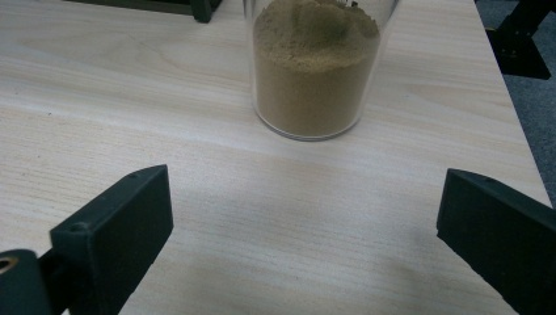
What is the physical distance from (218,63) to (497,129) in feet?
0.723

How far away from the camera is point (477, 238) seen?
0.084 meters

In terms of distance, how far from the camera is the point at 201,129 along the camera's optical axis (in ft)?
0.658

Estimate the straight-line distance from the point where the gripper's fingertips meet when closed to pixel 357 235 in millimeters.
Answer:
67

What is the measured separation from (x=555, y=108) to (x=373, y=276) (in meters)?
1.445

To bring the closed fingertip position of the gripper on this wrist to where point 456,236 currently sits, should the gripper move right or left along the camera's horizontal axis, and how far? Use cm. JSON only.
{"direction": "right", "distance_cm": 4.9}

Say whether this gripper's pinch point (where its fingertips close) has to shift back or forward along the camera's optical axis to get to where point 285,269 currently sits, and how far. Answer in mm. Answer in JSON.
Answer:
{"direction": "forward", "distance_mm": 33}

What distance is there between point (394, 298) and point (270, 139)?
117 millimetres

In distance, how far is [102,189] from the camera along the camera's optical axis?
0.171 m

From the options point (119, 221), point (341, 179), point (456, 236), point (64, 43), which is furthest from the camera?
point (64, 43)

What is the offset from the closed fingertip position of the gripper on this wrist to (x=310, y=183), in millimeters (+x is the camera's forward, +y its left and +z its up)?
(64, -11, -9)

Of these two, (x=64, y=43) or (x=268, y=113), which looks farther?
(x=64, y=43)

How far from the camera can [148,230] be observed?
0.075 m

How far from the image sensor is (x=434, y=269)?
14.6 centimetres

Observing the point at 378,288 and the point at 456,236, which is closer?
the point at 456,236

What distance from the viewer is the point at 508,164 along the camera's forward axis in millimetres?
184

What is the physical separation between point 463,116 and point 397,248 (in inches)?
4.80

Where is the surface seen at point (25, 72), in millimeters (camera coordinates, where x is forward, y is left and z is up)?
(236, 210, 70)

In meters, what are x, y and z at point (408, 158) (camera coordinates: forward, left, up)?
(0.187, -0.086, -0.001)

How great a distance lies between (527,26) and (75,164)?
1.517 meters

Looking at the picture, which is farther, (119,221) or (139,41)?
(139,41)

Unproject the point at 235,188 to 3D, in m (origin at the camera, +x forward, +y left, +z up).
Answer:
(0.173, 0.026, -0.019)

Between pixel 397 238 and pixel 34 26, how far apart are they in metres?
0.369

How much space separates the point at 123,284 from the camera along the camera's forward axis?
65 mm

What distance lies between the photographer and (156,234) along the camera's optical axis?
8.0cm

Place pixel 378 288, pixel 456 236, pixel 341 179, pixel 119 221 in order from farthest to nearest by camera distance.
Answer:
1. pixel 341 179
2. pixel 378 288
3. pixel 456 236
4. pixel 119 221

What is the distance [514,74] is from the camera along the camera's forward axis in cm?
118.0
